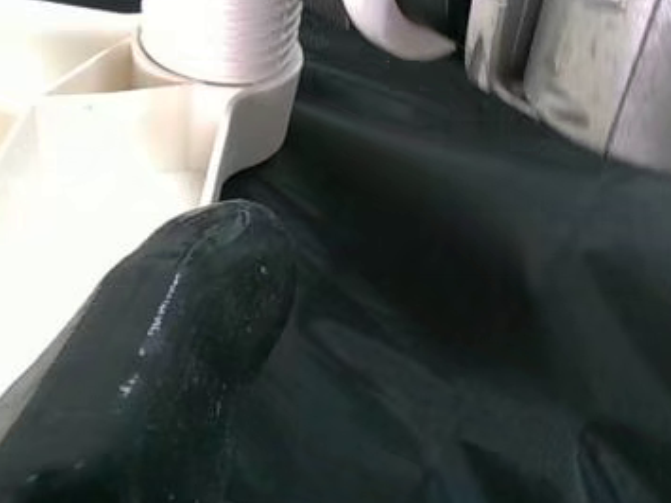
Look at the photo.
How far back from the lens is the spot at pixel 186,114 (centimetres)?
26 cm
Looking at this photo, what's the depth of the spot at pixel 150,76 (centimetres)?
27 cm
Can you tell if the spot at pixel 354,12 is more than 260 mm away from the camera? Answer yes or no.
No
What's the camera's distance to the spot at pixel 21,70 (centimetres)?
28 cm
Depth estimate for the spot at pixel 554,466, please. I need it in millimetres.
235 mm
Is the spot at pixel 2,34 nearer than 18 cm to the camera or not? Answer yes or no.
No
